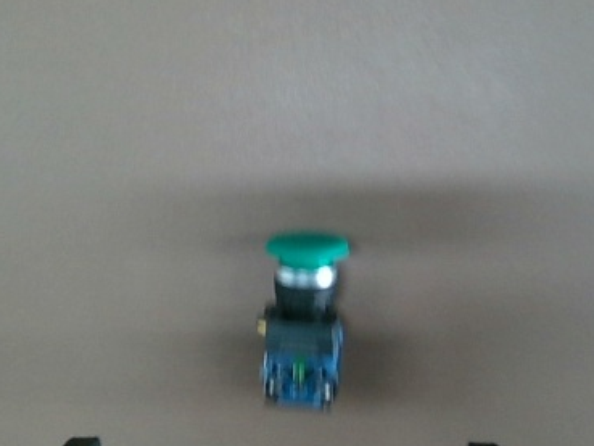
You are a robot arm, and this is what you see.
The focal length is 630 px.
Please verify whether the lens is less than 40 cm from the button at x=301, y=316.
Yep
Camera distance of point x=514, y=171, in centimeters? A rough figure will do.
29
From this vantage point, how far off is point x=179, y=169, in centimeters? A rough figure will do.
31
